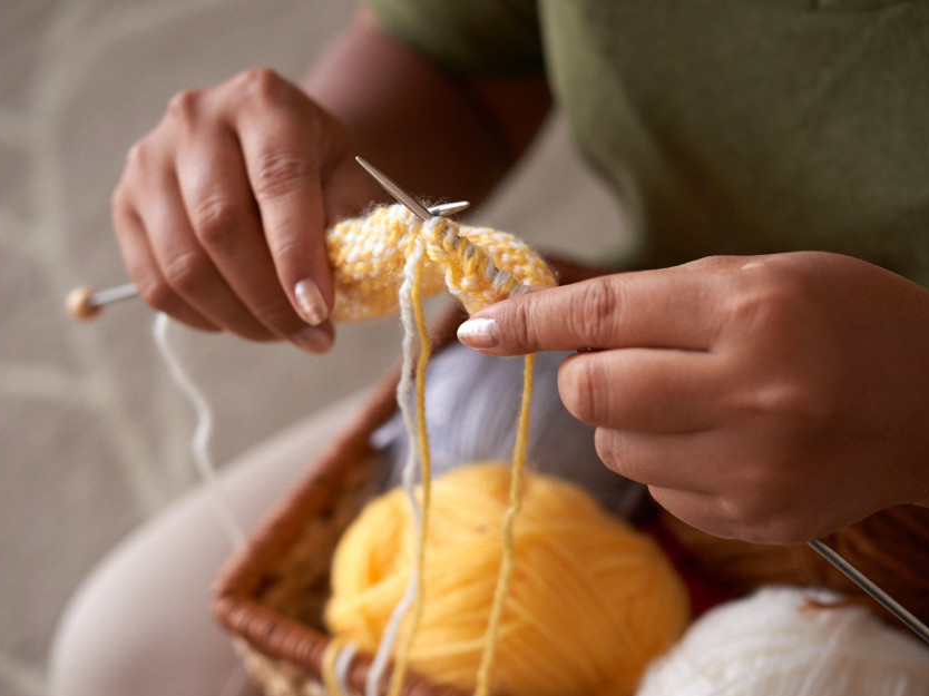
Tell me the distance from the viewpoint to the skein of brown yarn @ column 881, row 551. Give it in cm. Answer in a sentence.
Along the camera's viewing axis, the skein of brown yarn @ column 881, row 551 is 47.2 cm out.
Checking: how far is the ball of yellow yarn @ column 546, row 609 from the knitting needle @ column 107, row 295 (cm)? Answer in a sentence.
The distance separating the ball of yellow yarn @ column 546, row 609 and the knitting needle @ column 107, row 295 is roughly 24.7 cm.
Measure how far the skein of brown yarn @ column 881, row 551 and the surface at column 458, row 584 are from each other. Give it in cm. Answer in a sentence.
A straight line from the skein of brown yarn @ column 881, row 551 to the surface at column 458, row 584 would be 18.5 cm long.
